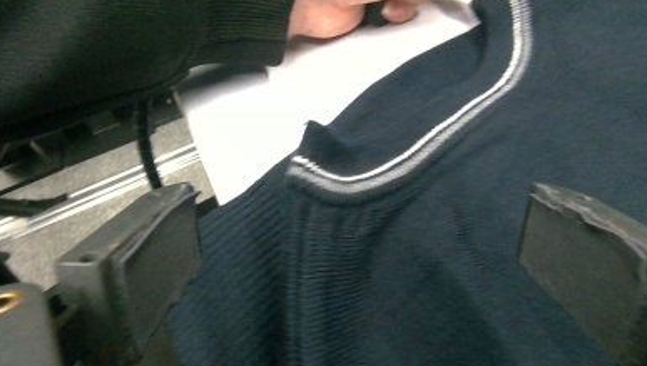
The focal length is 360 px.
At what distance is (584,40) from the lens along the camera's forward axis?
193mm

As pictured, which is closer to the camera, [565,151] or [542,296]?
[542,296]

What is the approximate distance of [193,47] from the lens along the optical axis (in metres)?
0.20

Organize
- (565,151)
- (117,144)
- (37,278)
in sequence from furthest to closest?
1. (117,144)
2. (37,278)
3. (565,151)

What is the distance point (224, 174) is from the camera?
0.19 metres

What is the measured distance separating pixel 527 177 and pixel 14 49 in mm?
220

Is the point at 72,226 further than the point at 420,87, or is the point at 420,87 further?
the point at 72,226

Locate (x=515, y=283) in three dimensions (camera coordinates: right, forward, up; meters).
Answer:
(0.065, 0.121, -0.034)

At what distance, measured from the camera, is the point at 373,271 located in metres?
0.13

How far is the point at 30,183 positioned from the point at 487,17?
1335 millimetres

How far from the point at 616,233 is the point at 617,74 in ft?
0.50

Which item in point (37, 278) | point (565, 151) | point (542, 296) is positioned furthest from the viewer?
point (37, 278)

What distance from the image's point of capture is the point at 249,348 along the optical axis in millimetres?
121

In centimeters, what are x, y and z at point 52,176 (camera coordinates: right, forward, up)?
(-85.8, 115.2, 2.1)

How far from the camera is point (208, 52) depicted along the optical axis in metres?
0.21

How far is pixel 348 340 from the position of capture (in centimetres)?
12.0

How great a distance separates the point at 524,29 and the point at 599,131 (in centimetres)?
8.0

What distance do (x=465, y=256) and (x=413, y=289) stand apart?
2.2 cm

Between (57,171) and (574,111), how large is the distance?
1384 mm

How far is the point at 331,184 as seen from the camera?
143 millimetres

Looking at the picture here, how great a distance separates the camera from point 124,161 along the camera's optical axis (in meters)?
1.17

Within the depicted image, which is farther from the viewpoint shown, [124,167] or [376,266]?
[124,167]

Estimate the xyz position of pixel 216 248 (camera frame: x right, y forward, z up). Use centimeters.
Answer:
(-4.0, 13.7, -2.5)
